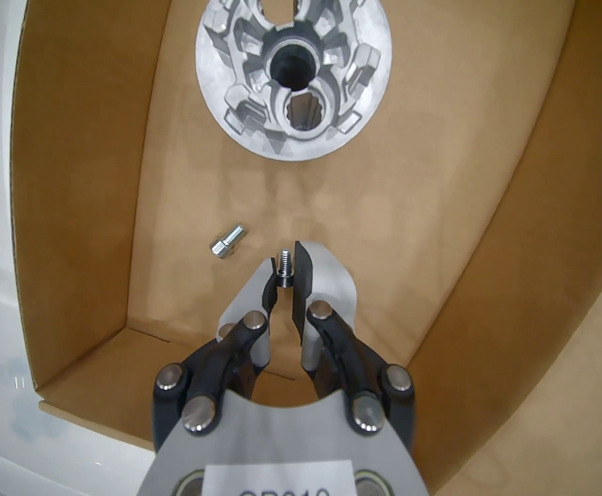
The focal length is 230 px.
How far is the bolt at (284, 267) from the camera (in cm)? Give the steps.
True size ~ 2.1 cm
Endpoints: (284, 248), (284, 288)
Apparent size = 288 - 248 = 40 px
Depth = focal length * true size / apparent size = 230 * 2.1 / 40 = 12.1 cm
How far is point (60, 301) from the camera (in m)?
0.10
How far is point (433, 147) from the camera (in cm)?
13.1
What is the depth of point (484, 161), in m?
0.13
